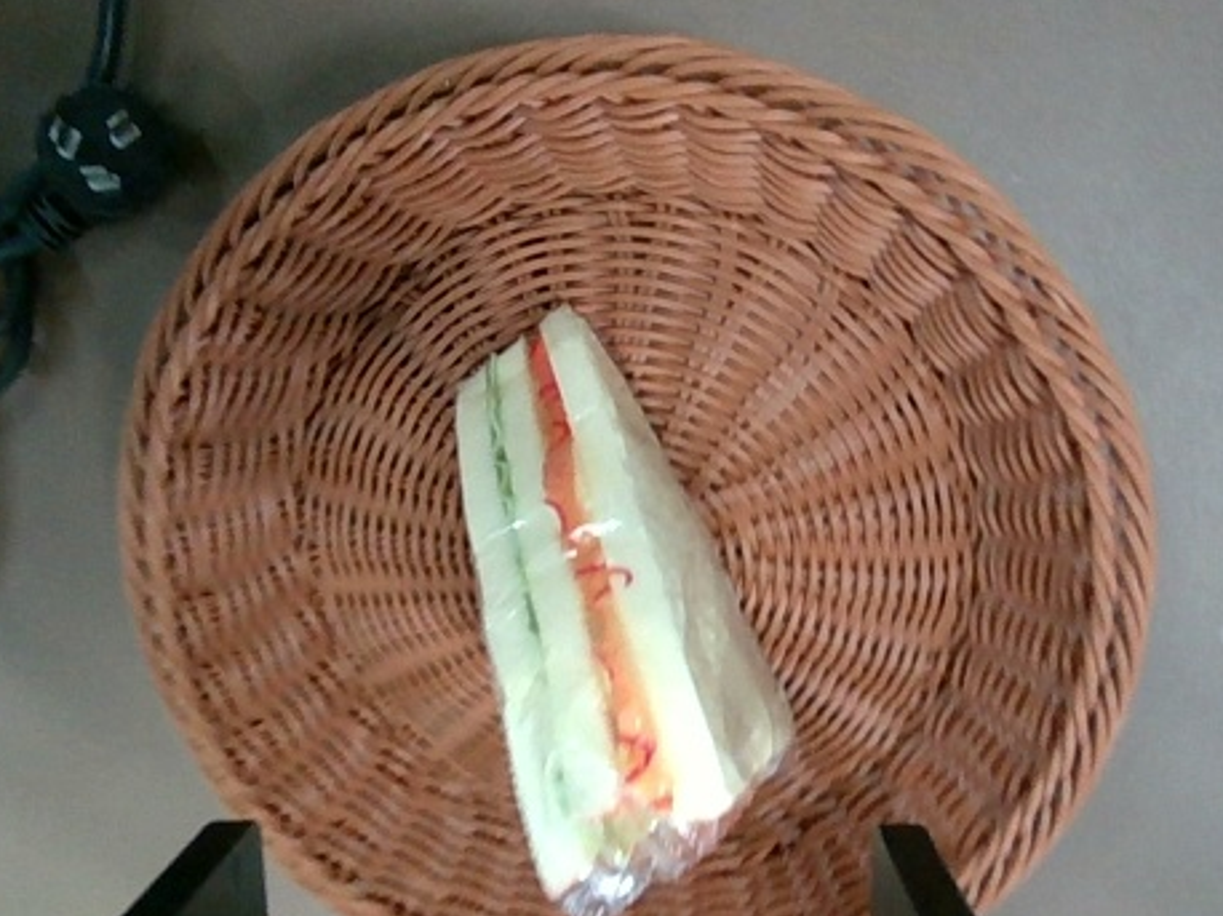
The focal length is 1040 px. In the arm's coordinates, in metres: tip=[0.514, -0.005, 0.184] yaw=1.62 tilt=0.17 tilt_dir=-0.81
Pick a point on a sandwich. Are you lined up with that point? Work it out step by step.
Sandwich: at (607, 628)
Where the gripper would land: (642, 638)
Gap right in the picture ~ -0.009 m
Gap up in the picture ~ 0.000 m
Picture right, in the arm's axes = (cos(yaw), sin(yaw)) = (cos(1.62), sin(1.62)) = (-0.049, 0.999)
Picture up, in the arm's axes = (-sin(yaw), cos(yaw)) = (-0.999, -0.049)
Move = gap right * picture right + gap up * picture up = -0.009 * (-0.049, 0.999) + 0.000 * (-0.999, -0.049) = (0.000, -0.009) m
New position = tip + move = (0.514, -0.005) + (0.000, -0.009) = (0.514, -0.014) m
Distance to move = sqrt(0.000**2 + (-0.009)**2) = 0.009 m
Lined up (within 0.02 m)? 0.009 < 0.02, so yes
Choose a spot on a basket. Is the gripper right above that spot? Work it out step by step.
Basket: at (967, 385)
Where the gripper would land: (642, 638)
Gap right in the picture ~ 0.084 m
Gap up in the picture ~ 0.046 m
Picture right, in the arm's axes = (cos(yaw), sin(yaw)) = (cos(1.62), sin(1.62)) = (-0.049, 0.999)
Picture up, in the arm's axes = (-sin(yaw), cos(yaw)) = (-0.999, -0.049)
Move = gap right * picture right + gap up * picture up = 0.084 * (-0.049, 0.999) + 0.046 * (-0.999, -0.049) = (-0.050, 0.082) m
New position = tip + move = (0.514, -0.005) + (-0.050, 0.082) = (0.464, 0.077) m
Distance to move = sqrt((-0.050)**2 + 0.082**2) = 0.096 m
Lined up (within 0.02 m)? 0.096 >= 0.02, so no
